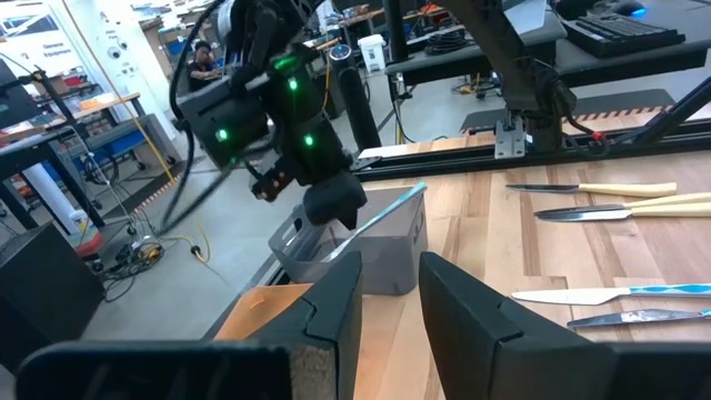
Comparing the gripper with the blade at (569, 296), is the gripper the one farther to the right? True or false?
false
is the grey plastic bin at (391, 245) within 60 centimeters of the gripper fingertips, measured straight-line? True or false?
true
Would the gripper's fingertips stop short of the blade at (569, 296) on a forward move of 10 centimeters? True or false?
true
